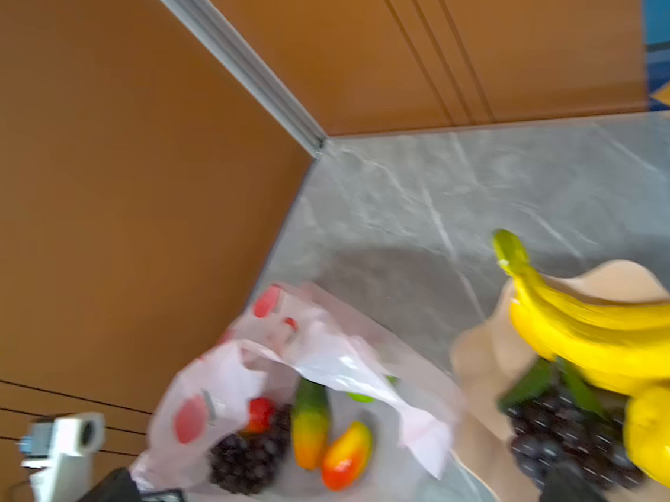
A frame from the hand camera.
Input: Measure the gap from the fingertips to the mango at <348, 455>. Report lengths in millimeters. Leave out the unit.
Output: 428
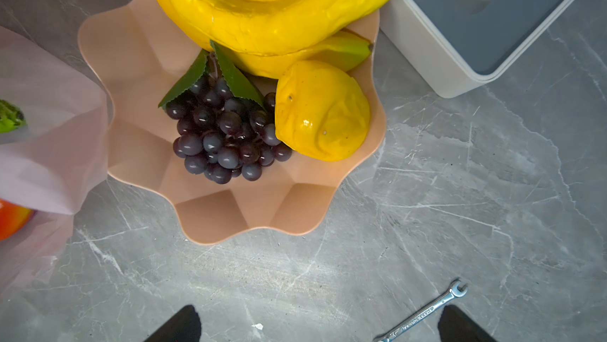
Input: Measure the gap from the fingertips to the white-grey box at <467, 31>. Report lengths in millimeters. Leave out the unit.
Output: 237
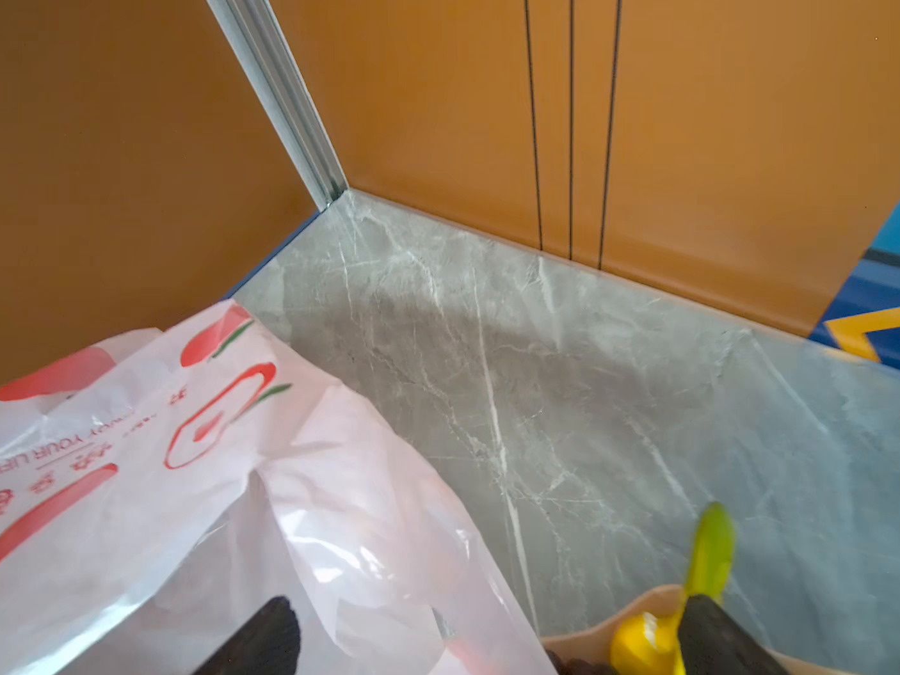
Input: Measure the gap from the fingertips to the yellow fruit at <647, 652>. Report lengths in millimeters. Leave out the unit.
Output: 143
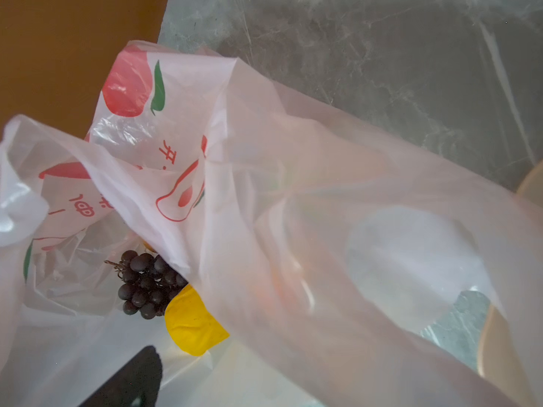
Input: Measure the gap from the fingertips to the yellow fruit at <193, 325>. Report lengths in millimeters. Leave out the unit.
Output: 186
